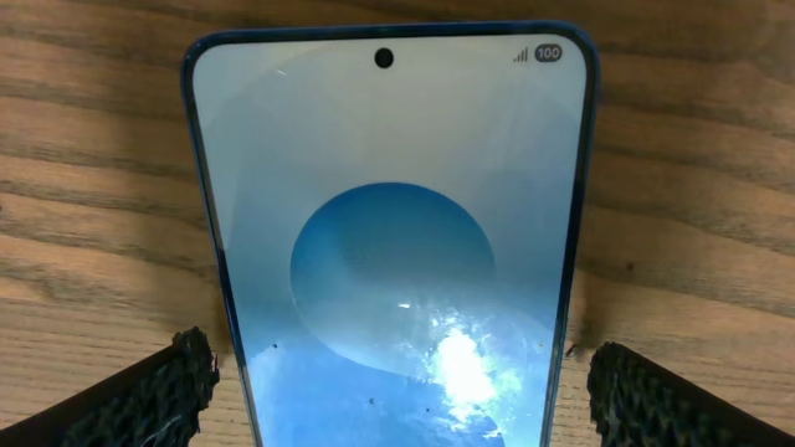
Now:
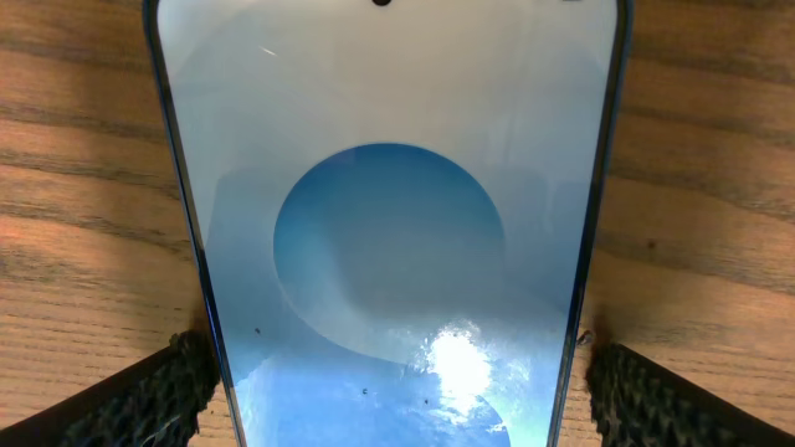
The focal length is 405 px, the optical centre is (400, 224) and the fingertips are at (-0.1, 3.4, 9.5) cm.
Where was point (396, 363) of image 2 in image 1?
[400, 375]
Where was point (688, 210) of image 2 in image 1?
[662, 235]
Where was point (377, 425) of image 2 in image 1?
[382, 432]
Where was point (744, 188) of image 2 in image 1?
[711, 215]
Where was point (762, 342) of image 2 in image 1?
[735, 353]
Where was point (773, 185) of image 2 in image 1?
[736, 212]
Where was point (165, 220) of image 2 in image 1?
[194, 247]
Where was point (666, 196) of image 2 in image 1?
[641, 223]
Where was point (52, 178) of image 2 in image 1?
[95, 211]
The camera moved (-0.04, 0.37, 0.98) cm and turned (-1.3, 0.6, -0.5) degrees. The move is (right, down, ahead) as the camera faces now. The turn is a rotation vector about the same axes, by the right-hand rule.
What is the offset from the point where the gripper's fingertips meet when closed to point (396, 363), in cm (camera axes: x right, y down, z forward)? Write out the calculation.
Match in image 1: (400, 375)
Lens distortion: small
With the camera's turn undone = (400, 375) rotated by (1.3, -0.6, 0.5) degrees = (395, 365)
Parallax in y = 365 − 363 = 2 px, too small to triangulate
Estimated depth ≈ 8.4 cm
Right of the camera = (x − centre x) × depth ÷ focal length = (396 − 400) × 8.4 ÷ 405 = -0.1 cm
Down from the camera = (y − centre y) × depth ÷ focal length = (363 − 224) × 8.4 ÷ 405 = 2.9 cm
From the fingertips = (right, down, depth) − fingertips = (-0.1, 2.9, 8.4) − (-0.1, 3.4, 9.5) = (0.0, -0.5, -1.1) cm
Would closing now pinch that exact spot? yes
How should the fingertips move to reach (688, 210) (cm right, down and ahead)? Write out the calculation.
Match in image 1: (662, 235)
Lens distortion: small
With the camera's turn undone = (662, 235) rotated by (1.3, -0.6, 0.5) degrees = (656, 228)
Parallax in x = 656 − 688 = -32 px
Pixels from centre = 656 − 400 = 256 px
Depth = (focal length × move right − pixels from centre × move ahead) ÷ parallax = (405 × (-0.04) − 256 × 0.98) ÷ (-32) = (-16.2 − 250.88) ÷ (-32) = -267.08 ÷ (-32) = 8.3 cm
Right of the camera = (x − centre x) × depth ÷ focal length = (688 − 400) × 8.3 ÷ 405 = 5.9 cm
Down from the camera = (y − centre y) × depth ÷ focal length = (210 − 224) × 8.3 ÷ 405 = -0.3 cm
From the fingertips = (right, down, depth) − fingertips = (5.9, -0.3, 8.3) − (-0.1, 3.4, 9.5) = (6.0, -3.7, -1.2) cm
Would closing now pinch that exact spot? no
